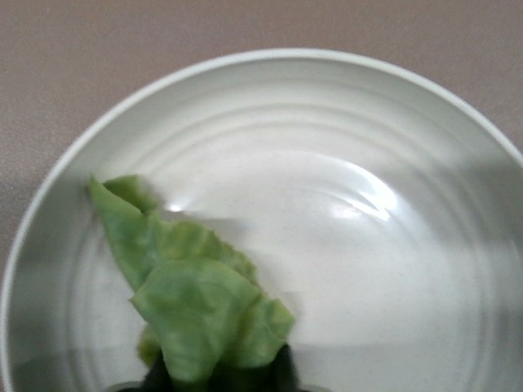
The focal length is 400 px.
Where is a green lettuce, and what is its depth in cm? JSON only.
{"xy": [219, 331], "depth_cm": 12.9}
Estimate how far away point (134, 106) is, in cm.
13.8
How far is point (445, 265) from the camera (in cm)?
15.0
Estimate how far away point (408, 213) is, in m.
0.15
